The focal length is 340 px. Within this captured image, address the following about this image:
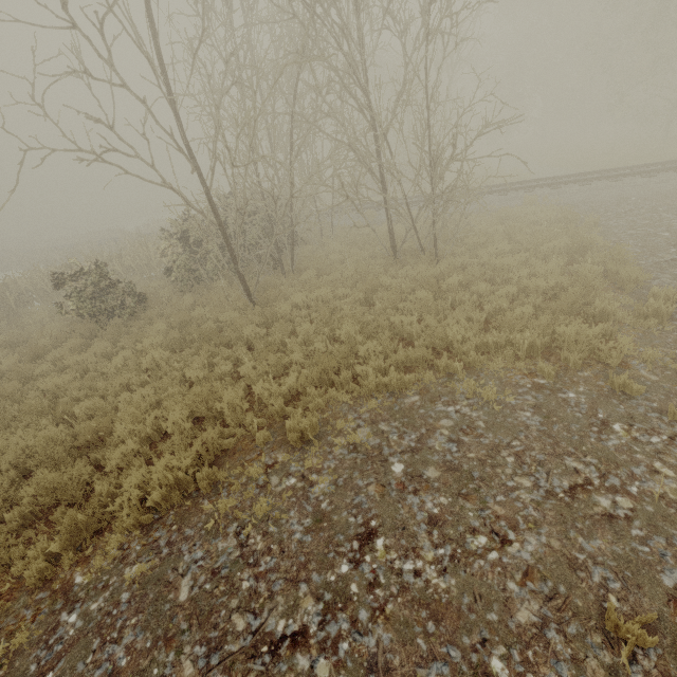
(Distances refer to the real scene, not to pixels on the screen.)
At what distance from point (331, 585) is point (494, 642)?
1.56 meters

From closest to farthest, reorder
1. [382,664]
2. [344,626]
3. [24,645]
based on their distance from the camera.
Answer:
1. [382,664]
2. [344,626]
3. [24,645]

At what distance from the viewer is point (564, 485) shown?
13.2 ft

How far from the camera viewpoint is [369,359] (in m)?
6.95

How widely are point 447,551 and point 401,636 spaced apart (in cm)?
92

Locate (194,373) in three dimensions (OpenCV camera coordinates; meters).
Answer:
(-3.00, 0.74, 7.04)

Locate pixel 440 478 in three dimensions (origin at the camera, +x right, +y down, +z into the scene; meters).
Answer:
(1.33, 1.82, 4.40)

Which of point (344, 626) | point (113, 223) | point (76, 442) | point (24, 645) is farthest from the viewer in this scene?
point (113, 223)

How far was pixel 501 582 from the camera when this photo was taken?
3.30 metres

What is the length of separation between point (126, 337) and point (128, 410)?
15.8 feet

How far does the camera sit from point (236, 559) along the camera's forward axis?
13.1 ft

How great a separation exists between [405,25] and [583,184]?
1026 cm

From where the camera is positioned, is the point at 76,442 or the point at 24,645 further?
the point at 76,442

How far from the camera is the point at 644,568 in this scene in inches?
125

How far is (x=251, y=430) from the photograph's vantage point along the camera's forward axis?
578cm

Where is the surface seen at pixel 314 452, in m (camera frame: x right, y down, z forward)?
(-0.36, 1.74, 5.19)

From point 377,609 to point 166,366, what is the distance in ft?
21.6

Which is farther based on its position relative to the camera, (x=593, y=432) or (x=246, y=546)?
(x=593, y=432)

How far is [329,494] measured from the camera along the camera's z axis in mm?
4516

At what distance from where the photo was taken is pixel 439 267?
1022 centimetres

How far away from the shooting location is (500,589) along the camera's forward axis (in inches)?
128

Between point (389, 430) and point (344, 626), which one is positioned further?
point (389, 430)
